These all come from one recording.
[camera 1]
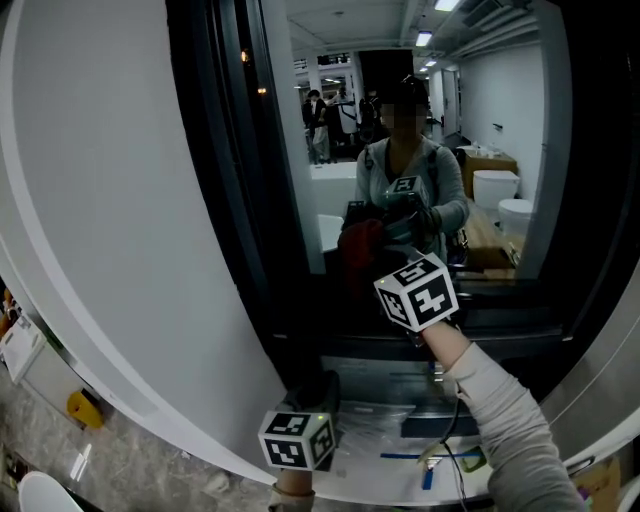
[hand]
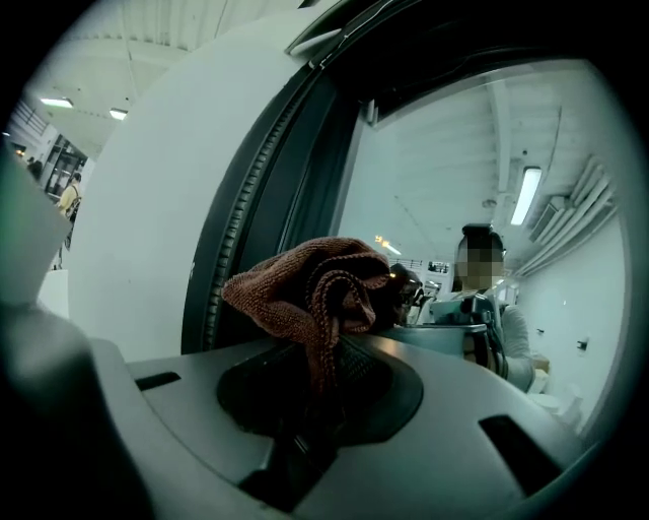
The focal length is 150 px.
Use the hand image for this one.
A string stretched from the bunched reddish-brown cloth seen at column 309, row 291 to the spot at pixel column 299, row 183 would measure 24.4 centimetres.
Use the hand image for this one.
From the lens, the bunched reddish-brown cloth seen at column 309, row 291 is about 8.6 centimetres away.
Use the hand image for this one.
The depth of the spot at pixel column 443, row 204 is 210.1 centimetres.
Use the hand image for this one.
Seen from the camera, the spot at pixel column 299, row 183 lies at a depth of 26.8 centimetres.
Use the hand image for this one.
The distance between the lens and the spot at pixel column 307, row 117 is 25.9 centimetres.
